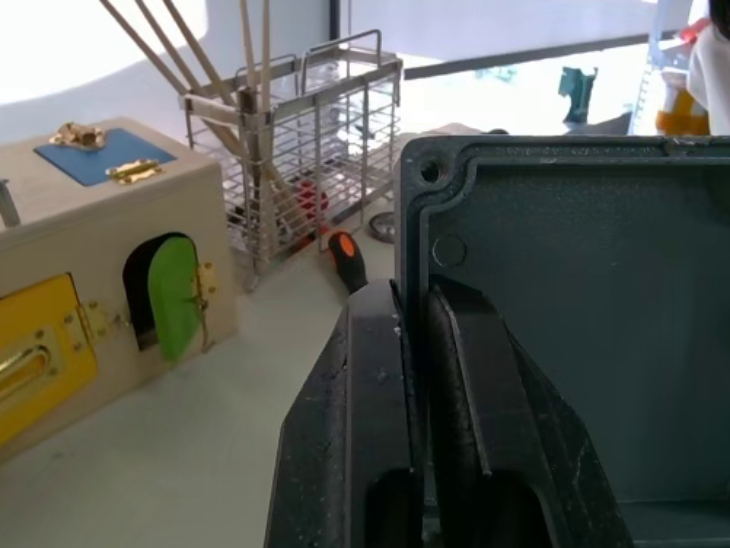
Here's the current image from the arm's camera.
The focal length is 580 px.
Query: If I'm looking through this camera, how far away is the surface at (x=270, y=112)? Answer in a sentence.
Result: Along the camera's viewing axis, the surface at (x=270, y=112) is 39.3cm out.
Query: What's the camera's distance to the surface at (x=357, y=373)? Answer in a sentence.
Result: Relative to the camera, the surface at (x=357, y=373) sits at a depth of 6.7cm.
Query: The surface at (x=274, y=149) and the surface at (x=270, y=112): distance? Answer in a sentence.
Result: Going straight from the surface at (x=274, y=149) to the surface at (x=270, y=112) covers 4.4cm.
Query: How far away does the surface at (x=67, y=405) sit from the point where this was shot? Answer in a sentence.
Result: The distance between the lens and the surface at (x=67, y=405) is 33.4cm.
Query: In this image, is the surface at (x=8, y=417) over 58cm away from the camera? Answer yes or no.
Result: no
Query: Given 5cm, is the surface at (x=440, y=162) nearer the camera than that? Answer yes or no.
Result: no
